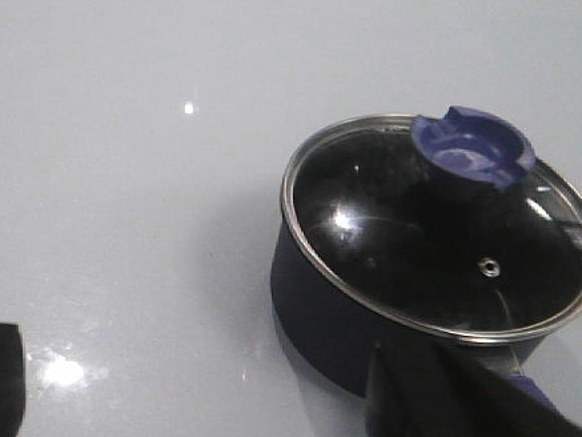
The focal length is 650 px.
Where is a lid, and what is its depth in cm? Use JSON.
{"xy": [500, 261], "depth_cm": 33.1}
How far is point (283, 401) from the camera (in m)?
0.376
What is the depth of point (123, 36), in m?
0.624
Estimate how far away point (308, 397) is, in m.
0.379
